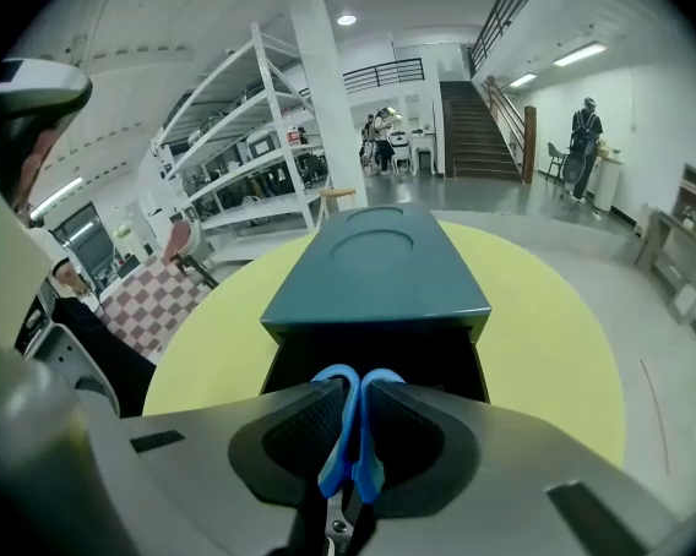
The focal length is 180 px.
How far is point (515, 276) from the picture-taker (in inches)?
7.28

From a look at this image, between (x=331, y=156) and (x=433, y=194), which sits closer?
(x=331, y=156)

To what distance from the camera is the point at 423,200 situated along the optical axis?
5.770 feet

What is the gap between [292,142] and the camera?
1176 mm

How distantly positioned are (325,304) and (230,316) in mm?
213

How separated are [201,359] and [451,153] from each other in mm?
3491

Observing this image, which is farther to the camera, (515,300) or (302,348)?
(515,300)

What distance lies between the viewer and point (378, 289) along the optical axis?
0.382 feet

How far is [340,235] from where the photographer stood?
204 mm

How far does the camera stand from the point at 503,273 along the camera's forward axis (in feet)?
0.636

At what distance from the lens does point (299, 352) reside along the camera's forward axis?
0.127 meters

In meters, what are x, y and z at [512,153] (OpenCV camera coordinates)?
(2.896, -2.306, 2.263)

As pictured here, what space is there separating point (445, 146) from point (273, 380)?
3406mm

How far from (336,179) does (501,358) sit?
1710mm

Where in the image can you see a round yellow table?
(549, 338)

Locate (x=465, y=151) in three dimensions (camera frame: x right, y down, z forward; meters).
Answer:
(2.032, -2.302, 2.590)

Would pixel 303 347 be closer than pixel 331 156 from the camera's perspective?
Yes

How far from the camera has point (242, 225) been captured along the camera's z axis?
2768 millimetres

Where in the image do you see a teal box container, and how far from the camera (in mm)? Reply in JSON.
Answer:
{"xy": [381, 265], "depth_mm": 140}
